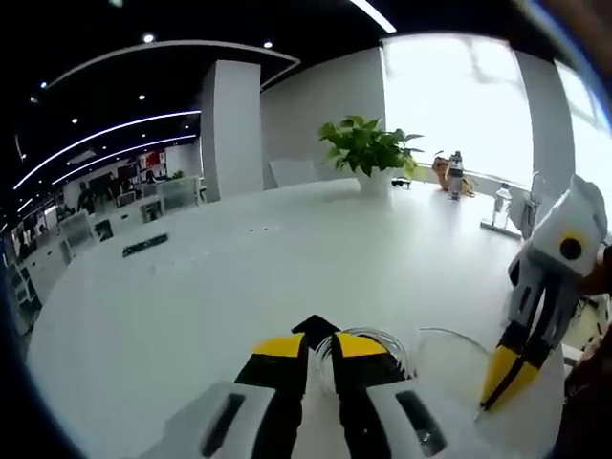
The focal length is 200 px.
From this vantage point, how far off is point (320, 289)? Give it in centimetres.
approx. 25 centimetres
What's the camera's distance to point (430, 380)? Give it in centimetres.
approx. 12 centimetres
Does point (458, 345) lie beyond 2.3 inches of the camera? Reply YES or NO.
YES
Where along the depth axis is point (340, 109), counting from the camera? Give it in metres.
approx. 2.22 metres
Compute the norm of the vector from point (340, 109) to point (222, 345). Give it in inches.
approx. 110 inches
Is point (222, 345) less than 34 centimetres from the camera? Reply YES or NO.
YES
